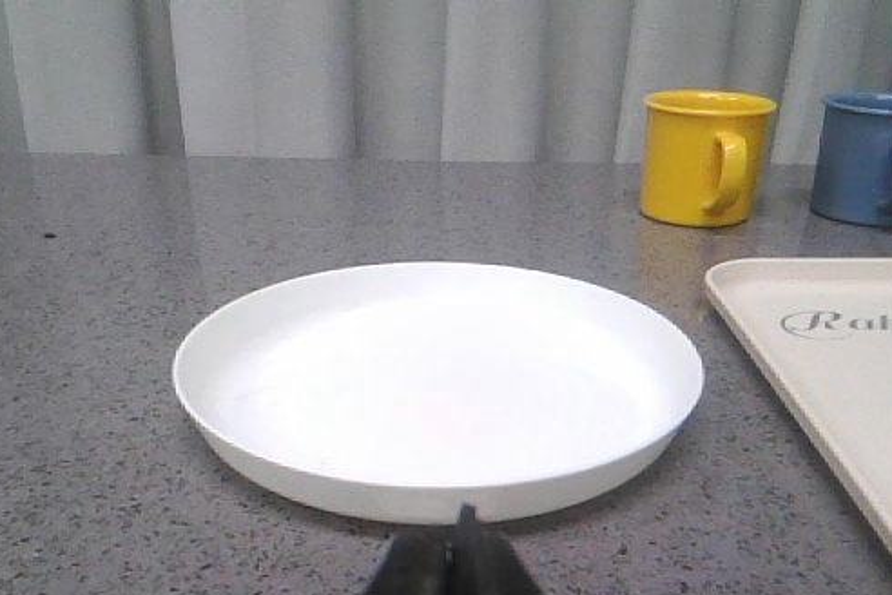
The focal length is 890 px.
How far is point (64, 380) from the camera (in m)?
0.341
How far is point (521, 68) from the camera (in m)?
0.671
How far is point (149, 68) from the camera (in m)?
0.699
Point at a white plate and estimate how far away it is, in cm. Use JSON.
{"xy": [392, 390], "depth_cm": 33.4}
